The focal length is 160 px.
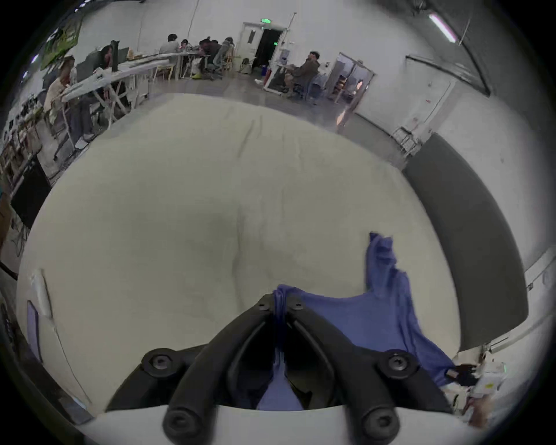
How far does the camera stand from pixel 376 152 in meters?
2.98

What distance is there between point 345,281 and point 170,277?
15.62 inches

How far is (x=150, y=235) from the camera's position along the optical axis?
285 millimetres

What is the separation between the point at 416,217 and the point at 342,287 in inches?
31.91

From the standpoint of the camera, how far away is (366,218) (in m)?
0.55

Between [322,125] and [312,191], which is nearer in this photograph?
[312,191]

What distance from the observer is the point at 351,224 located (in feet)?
1.66

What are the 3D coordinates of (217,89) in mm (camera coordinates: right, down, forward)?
(-1178, -2592, 2369)

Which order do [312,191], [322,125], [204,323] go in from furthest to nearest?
[322,125] → [312,191] → [204,323]

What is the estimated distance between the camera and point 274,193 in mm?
463

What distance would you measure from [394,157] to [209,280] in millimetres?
5015

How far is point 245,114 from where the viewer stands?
2.411 feet

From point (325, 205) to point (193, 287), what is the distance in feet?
1.42

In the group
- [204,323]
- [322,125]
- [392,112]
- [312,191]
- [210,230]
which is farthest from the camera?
[392,112]

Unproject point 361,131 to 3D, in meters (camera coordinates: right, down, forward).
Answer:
(2.232, -2.446, 3.638)

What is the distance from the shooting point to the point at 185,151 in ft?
1.47

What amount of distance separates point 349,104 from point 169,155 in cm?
732.5

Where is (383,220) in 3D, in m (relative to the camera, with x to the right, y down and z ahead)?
(0.432, -0.010, 0.592)

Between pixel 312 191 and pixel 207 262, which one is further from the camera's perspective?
pixel 312 191

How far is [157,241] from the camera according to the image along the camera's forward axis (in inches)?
11.23

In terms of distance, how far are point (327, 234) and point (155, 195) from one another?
47.2 cm

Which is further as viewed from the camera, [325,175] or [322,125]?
[322,125]

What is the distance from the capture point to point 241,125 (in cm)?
64.5
